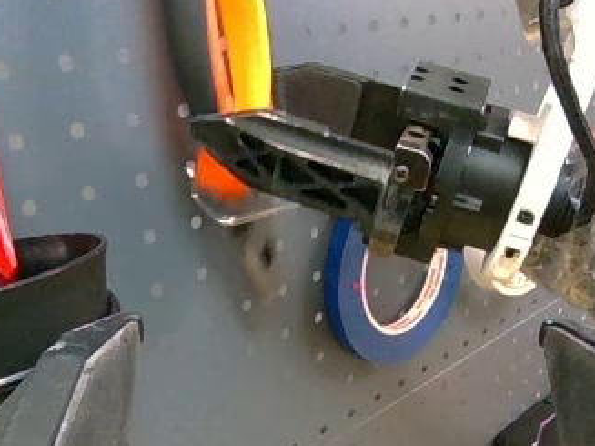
depth of point (210, 157) - 12 inches
point (50, 425)/point (392, 20) closer to camera - Point (50, 425)
point (381, 77) z-depth - 15 inches
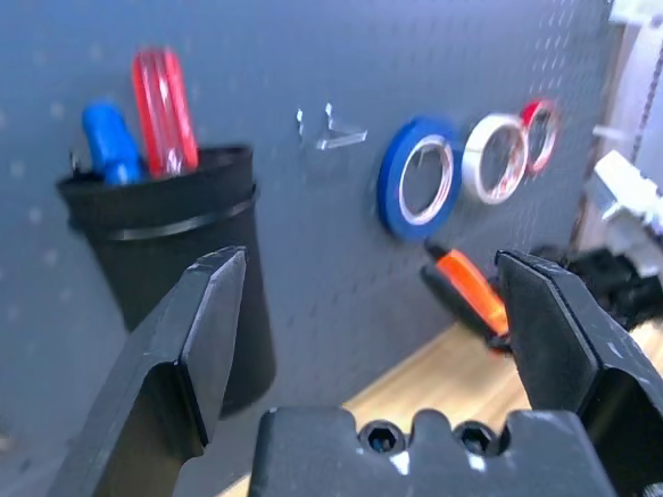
depth of point (279, 38) - 11 inches
point (265, 245)/point (472, 198) closer to camera - Point (265, 245)
point (623, 436) z-depth - 3 inches
